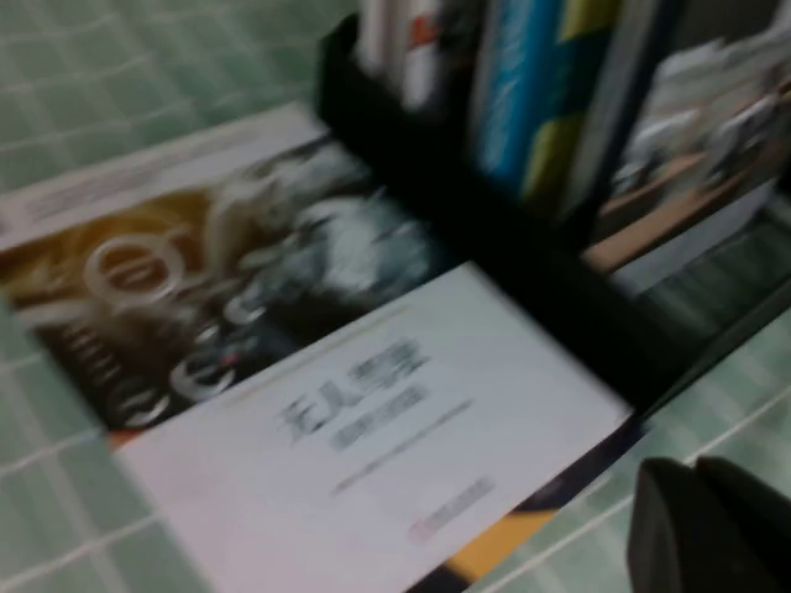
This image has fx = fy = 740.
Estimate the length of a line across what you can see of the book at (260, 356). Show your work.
True size: about 19.3 cm
Edges: (126, 468), (421, 223)
Apparent size = sqrt((421 - 126)^2 + (468 - 223)^2) = 383 px
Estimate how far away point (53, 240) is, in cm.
35.5
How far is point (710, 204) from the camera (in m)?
0.418
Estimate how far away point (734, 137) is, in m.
0.381
